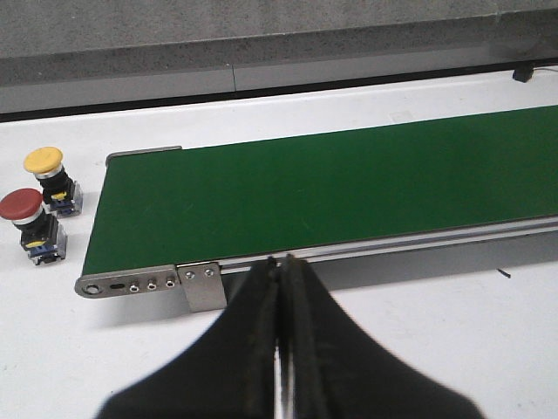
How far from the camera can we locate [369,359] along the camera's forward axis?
0.224 ft

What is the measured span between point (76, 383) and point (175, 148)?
23.2 cm

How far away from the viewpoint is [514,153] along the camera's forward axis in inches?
16.74

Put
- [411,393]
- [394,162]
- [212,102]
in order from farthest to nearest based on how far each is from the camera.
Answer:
[212,102], [394,162], [411,393]

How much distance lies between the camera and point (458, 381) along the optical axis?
1.116 feet

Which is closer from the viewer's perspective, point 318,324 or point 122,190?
point 318,324

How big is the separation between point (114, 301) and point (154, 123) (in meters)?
0.28

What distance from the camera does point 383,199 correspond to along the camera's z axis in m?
0.39

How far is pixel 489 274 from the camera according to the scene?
1.341 ft

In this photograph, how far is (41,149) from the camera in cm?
44.9

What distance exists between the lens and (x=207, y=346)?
7.3 centimetres

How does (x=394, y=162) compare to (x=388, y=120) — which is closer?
(x=394, y=162)

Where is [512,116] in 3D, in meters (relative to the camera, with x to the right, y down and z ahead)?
(0.253, -0.080, 0.468)

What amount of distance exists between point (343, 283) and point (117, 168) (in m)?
0.25

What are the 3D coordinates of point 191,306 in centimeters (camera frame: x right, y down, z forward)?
(-7.9, 10.5, 38.5)

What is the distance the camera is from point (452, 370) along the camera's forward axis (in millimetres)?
346

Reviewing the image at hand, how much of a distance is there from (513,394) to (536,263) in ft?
0.45

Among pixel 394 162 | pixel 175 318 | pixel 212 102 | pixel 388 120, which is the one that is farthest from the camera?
pixel 212 102

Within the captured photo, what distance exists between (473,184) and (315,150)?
0.15 metres

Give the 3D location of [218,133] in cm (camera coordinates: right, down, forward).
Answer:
(-8.3, -7.6, 58.1)

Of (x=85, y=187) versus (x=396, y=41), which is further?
(x=396, y=41)

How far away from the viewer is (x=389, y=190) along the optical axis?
1.298 feet

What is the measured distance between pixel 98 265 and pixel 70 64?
345 millimetres
